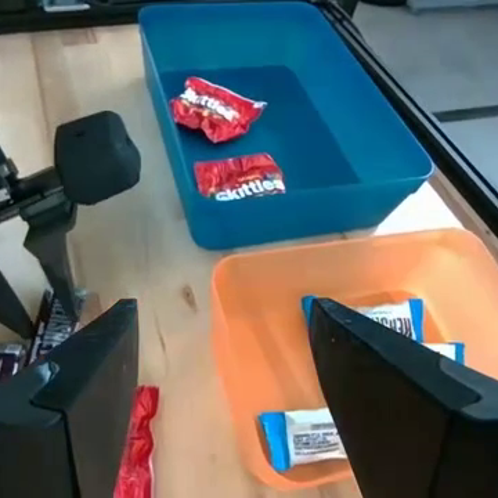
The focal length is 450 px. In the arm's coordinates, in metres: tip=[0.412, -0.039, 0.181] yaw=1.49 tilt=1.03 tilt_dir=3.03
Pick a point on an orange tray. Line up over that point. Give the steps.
Orange tray: at (435, 264)
Going straight down, the gripper lands at: (194, 481)
Error right in the image: about 0.168 m
Error up in the image: about 0.134 m
Image right, in the arm's axes = (cos(yaw), sin(yaw)) = (cos(1.49), sin(1.49)) = (0.081, 0.997)
Image up, in the arm's axes = (-sin(yaw), cos(yaw)) = (-0.997, 0.081)
Move = error right * image right + error up * image up = 0.168 * (0.081, 0.997) + 0.134 * (-0.997, 0.081) = (-0.120, 0.178) m
New position = tip + move = (0.412, -0.039) + (-0.120, 0.178) = (0.292, 0.139) m
Distance to move = sqrt((-0.120)^2 + 0.178^2) = 0.215 m
Lined up to begin with (within 0.02 m)? 0.215 >= 0.02, so no
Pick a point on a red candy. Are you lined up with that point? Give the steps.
Red candy: at (210, 109)
Going straight down, the gripper lands at: (194, 481)
Error right in the image: about 0.012 m
Error up in the image: about 0.304 m
Image right, in the arm's axes = (cos(yaw), sin(yaw)) = (cos(1.49), sin(1.49)) = (0.081, 0.997)
Image up, in the arm's axes = (-sin(yaw), cos(yaw)) = (-0.997, 0.081)
Move = error right * image right + error up * image up = 0.012 * (0.081, 0.997) + 0.304 * (-0.997, 0.081) = (-0.302, 0.037) m
New position = tip + move = (0.412, -0.039) + (-0.302, 0.037) = (0.110, -0.002) m
Distance to move = sqrt((-0.302)^2 + 0.037^2) = 0.304 m
Lined up (within 0.02 m)? 0.304 >= 0.02, so no
